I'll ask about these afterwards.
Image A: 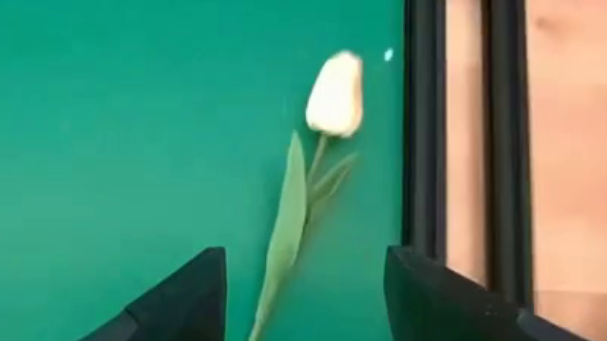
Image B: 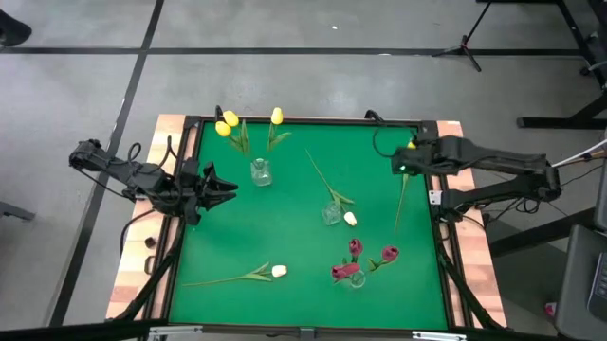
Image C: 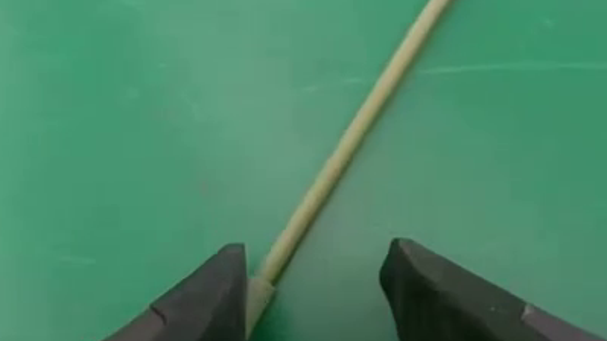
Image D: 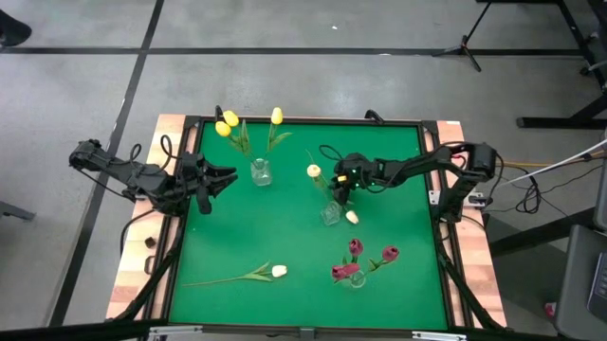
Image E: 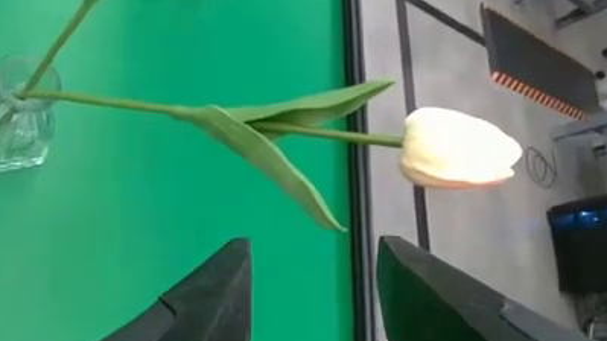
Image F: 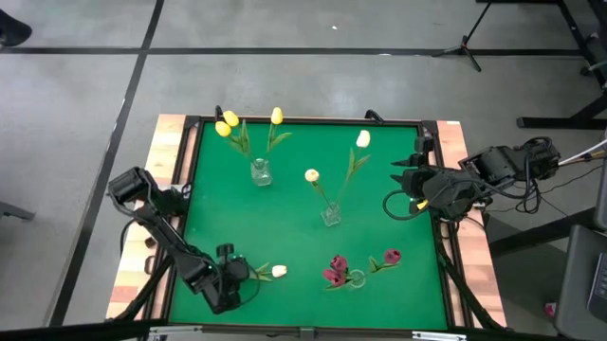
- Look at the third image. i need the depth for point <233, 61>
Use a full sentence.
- The z-distance from the camera to point <233, 61> is 5.1 inches.
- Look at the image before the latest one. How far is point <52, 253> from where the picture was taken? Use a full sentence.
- The distance between the lens and point <52, 253> is 14.6 inches.
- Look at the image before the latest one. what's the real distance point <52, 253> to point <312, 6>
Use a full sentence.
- Point <52, 253> and point <312, 6> are 17.6 inches apart.
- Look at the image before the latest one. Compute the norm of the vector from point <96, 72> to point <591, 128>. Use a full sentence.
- Measured in 3D, the distance from point <96, 72> to point <591, 128> is 117.5 inches.
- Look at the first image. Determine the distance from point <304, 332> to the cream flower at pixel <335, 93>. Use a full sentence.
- The real-world distance between point <304, 332> and the cream flower at pixel <335, 93> is approximately 5.6 inches.
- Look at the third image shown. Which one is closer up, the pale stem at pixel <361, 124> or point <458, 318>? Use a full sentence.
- Out of the pale stem at pixel <361, 124> and point <458, 318>, closest to the camera is point <458, 318>.
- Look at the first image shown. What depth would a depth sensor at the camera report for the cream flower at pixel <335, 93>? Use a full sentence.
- From where the picture was taken, the cream flower at pixel <335, 93> is about 11.8 inches away.
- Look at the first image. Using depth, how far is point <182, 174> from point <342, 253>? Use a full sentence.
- A string stretched from point <182, 174> to point <342, 253> would measure 4.3 inches.
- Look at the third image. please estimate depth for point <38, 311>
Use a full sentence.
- From the lens, point <38, 311> is about 4.3 inches away.
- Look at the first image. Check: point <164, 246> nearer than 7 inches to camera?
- Nope
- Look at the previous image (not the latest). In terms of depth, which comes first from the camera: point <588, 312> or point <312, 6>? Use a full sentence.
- Weighing point <588, 312> against point <312, 6> for camera distance, the nearer is point <312, 6>.
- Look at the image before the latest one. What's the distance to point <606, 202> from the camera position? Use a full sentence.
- The z-distance from the camera to point <606, 202> is 97.7 inches.
